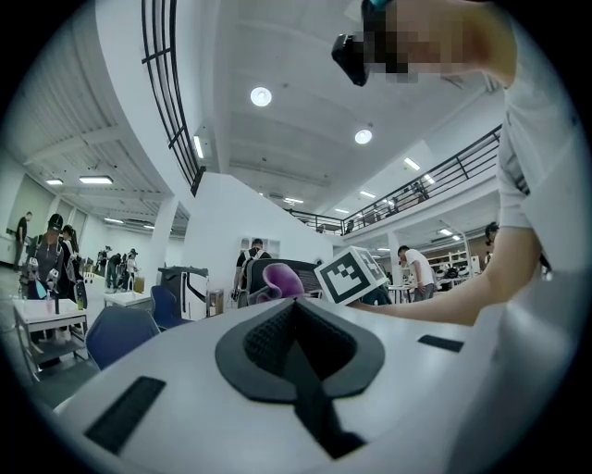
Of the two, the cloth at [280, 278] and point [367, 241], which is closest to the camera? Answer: cloth at [280, 278]
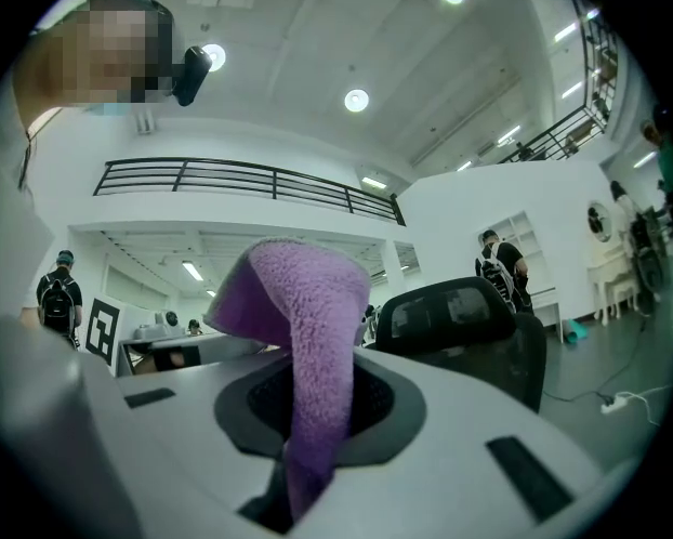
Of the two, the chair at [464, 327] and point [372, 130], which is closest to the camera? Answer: chair at [464, 327]
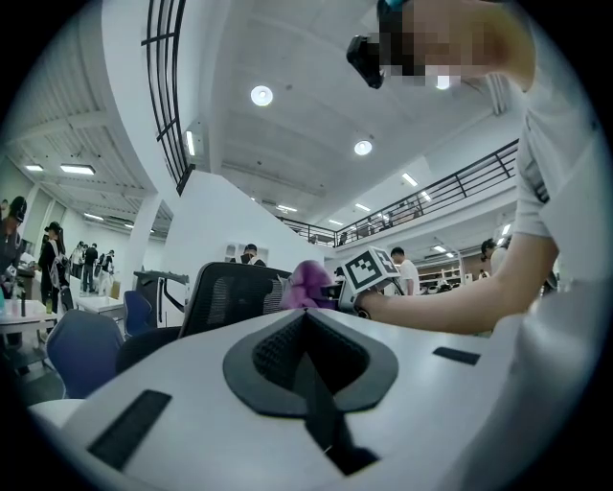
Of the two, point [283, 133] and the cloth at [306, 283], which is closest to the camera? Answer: cloth at [306, 283]
